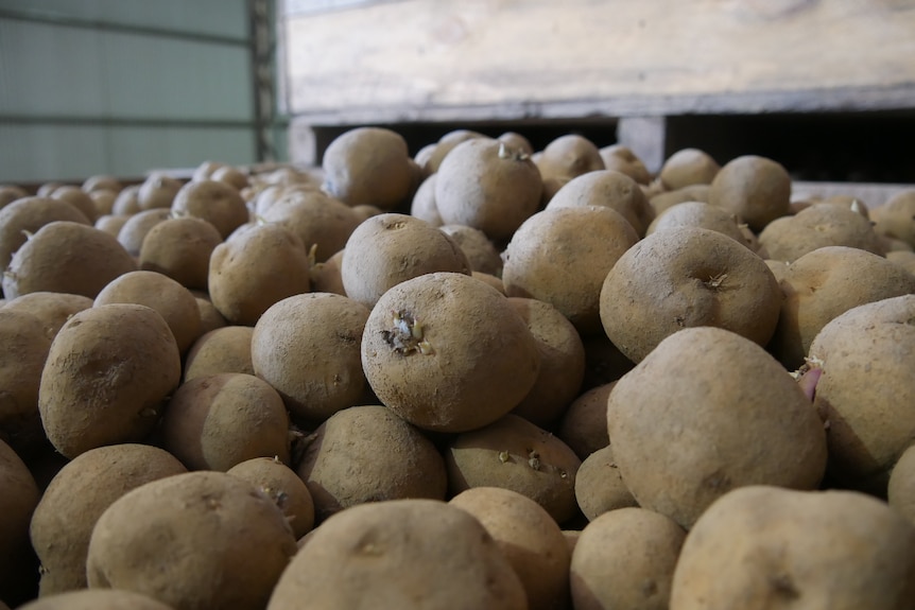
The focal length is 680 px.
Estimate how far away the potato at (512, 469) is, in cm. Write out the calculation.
Edge pixels: (448, 446), (575, 483)
Physical span ≈ 4.9 cm
Span in pixels = √((575 - 448)² + (483 - 446)²) = 132 px
Depth = focal length × physical span / span in pixels = 680 × 4.9 / 132 = 25.2 cm
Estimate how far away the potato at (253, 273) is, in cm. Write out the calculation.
Edge pixels: (251, 223), (251, 325)
Physical span ≈ 5.0 cm
Span in pixels = 325 - 223 = 102 px
Depth = focal length × physical span / span in pixels = 680 × 5.0 / 102 = 33.3 cm
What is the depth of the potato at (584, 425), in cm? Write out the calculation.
Edge pixels: (591, 389), (582, 460)
Physical span ≈ 2.9 cm
Span in pixels = √((591 - 582)² + (460 - 389)²) = 72 px
Depth = focal length × physical span / span in pixels = 680 × 2.9 / 72 = 27.4 cm
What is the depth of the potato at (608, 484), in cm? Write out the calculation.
Edge pixels: (597, 450), (624, 508)
Physical span ≈ 2.2 cm
Span in pixels = √((624 - 597)² + (508 - 450)²) = 64 px
Depth = focal length × physical span / span in pixels = 680 × 2.2 / 64 = 23.4 cm
